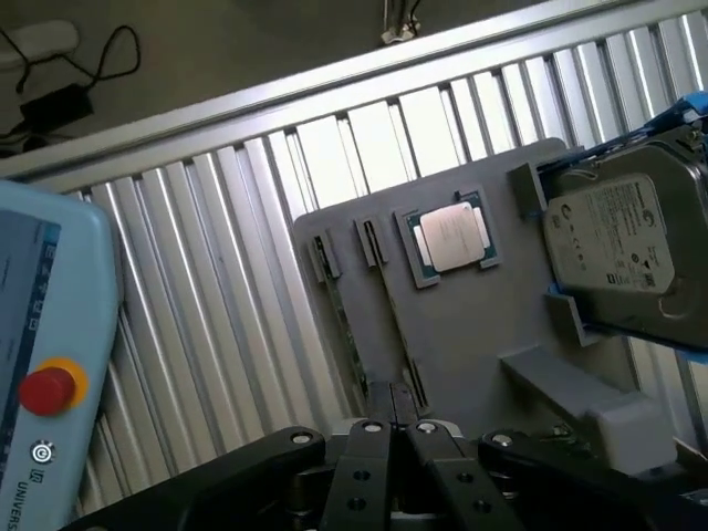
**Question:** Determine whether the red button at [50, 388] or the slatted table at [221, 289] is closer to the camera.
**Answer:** Pretty sure it's the red button.

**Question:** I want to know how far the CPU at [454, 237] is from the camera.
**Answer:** Depth: 304 mm.

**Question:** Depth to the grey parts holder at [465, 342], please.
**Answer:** It's 320 mm away.

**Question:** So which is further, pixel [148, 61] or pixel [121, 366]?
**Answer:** Pixel [148, 61].

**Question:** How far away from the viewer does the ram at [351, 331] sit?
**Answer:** It's roughly 320 mm from the lens.

